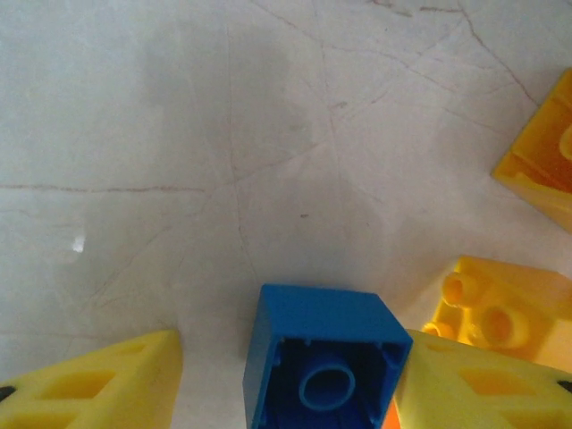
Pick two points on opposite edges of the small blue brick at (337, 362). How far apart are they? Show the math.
True span ≈ 3.6 cm
Edge pixels: (249, 355), (402, 368)
Span in the image = √((402 − 249)² + (368 − 355)²) = 154 px
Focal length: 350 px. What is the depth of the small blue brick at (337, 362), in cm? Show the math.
Depth = focal length × true span ÷ span in the image = 350 × 3.6 ÷ 154 = 8.2 cm
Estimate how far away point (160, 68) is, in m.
0.071
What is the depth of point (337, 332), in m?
0.075
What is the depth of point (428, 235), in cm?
9.6
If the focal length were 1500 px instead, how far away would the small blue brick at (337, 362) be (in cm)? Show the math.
Depth = focal length × true span ÷ span in the image = 1500 × 3.6 ÷ 154 = 35.1 cm
